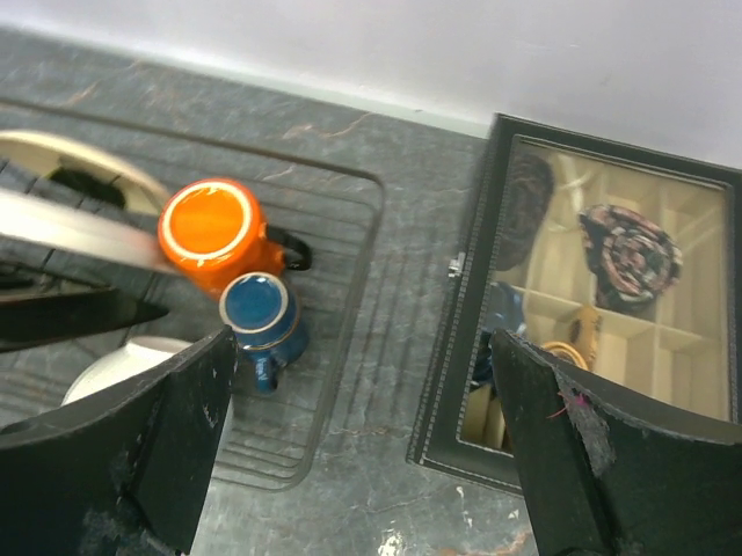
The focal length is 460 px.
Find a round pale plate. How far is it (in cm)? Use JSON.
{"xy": [27, 155], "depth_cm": 40.0}
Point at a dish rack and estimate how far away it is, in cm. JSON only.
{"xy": [326, 203], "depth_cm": 49.4}
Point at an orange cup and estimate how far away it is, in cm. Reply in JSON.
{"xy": [215, 232], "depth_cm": 35.7}
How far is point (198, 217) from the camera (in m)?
0.363
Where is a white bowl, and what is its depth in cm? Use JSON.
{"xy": [143, 352], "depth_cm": 31.2}
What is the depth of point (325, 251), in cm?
47.2
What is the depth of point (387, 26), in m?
0.475
